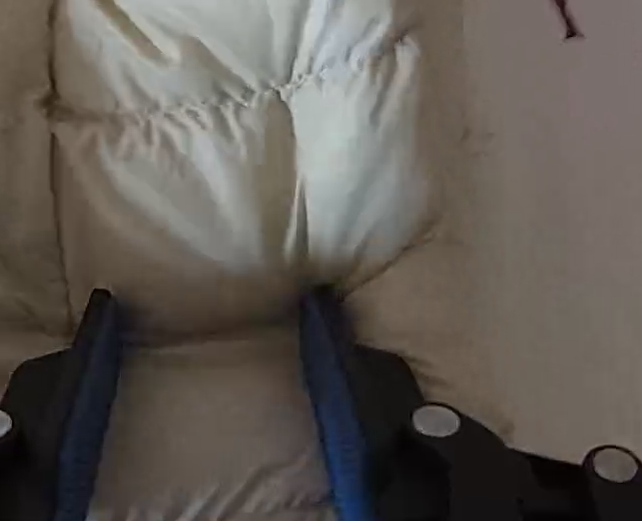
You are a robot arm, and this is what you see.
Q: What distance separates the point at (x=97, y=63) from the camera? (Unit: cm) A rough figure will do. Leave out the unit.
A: 11
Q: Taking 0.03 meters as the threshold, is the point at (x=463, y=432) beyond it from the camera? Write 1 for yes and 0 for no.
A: 1
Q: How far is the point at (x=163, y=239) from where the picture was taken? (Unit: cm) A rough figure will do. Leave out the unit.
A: 11
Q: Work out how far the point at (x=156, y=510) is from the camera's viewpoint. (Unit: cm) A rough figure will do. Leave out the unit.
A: 10
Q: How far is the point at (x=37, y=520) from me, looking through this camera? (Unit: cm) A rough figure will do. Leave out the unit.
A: 6
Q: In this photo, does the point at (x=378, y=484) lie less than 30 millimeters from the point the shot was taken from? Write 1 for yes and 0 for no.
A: 0
